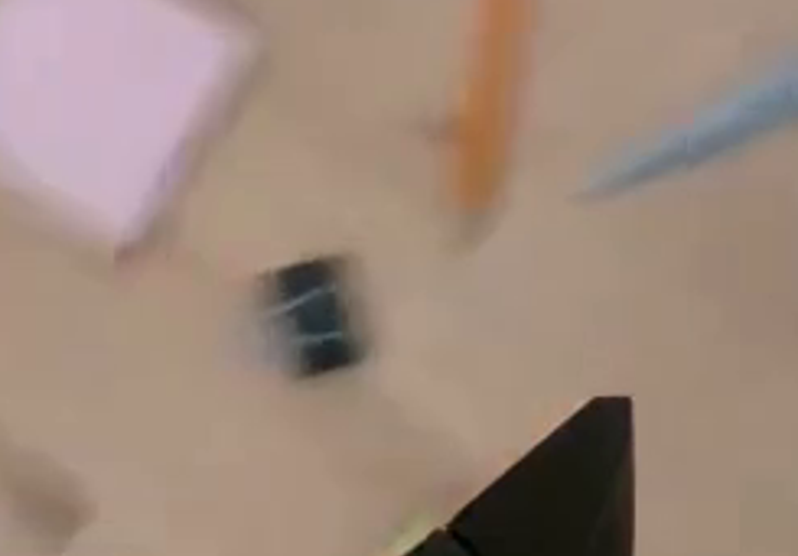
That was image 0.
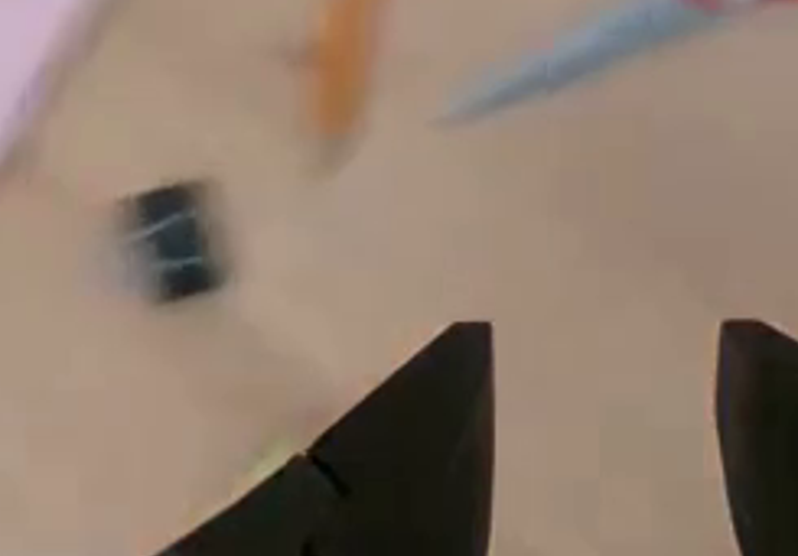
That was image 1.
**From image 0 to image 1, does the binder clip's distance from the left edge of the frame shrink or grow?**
shrink

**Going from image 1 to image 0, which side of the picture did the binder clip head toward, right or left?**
right

